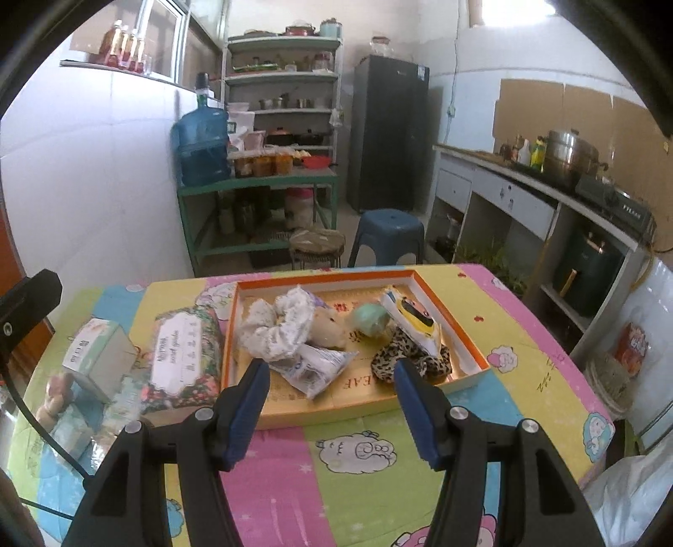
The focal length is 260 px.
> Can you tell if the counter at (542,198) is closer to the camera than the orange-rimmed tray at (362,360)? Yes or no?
No.
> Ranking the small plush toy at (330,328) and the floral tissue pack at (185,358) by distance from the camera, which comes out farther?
The small plush toy.
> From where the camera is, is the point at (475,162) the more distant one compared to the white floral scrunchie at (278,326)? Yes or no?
Yes.
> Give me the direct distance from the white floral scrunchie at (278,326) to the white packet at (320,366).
6.1 cm.
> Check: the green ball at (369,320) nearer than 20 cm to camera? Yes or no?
No.
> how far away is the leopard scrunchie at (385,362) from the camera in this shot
29.3 cm.
